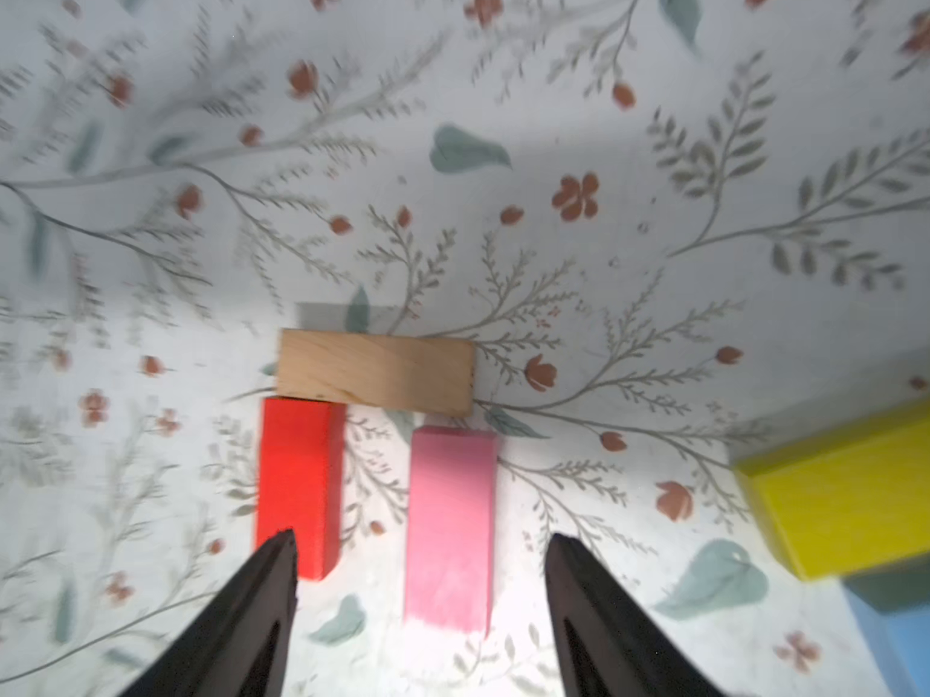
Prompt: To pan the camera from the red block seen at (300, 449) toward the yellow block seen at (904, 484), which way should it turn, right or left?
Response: right

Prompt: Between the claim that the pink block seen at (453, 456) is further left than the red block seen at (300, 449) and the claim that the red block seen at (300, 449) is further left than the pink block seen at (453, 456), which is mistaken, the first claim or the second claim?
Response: the first claim

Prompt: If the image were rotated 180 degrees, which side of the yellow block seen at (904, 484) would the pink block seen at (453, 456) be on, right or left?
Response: right

